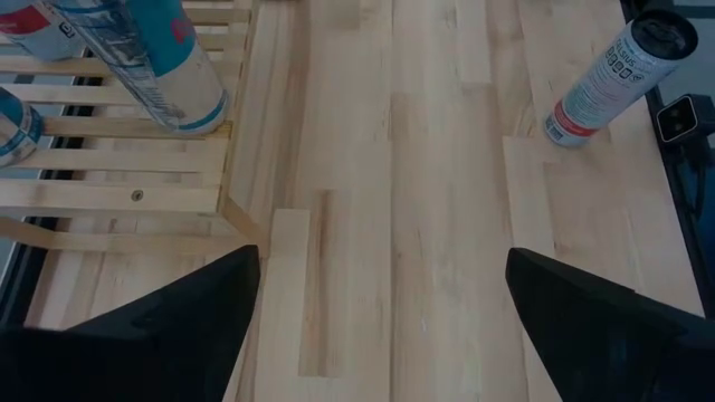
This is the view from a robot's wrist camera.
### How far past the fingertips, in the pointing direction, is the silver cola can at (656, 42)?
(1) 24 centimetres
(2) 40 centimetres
(1)

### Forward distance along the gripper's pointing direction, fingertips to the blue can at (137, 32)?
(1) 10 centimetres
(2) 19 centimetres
(1)

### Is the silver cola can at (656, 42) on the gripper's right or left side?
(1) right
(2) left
(1)

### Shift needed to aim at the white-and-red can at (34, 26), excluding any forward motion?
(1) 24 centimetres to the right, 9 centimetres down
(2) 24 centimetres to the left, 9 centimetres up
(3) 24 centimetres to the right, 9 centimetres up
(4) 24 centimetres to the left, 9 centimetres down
(2)

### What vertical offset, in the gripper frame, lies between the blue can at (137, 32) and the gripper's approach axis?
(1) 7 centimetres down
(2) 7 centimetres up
(2)

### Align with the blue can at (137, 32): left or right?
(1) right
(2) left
(2)

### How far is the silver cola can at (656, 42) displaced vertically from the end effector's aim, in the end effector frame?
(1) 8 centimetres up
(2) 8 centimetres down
(1)

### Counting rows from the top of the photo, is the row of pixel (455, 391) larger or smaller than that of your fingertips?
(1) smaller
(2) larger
(2)

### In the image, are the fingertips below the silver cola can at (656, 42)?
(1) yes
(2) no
(1)

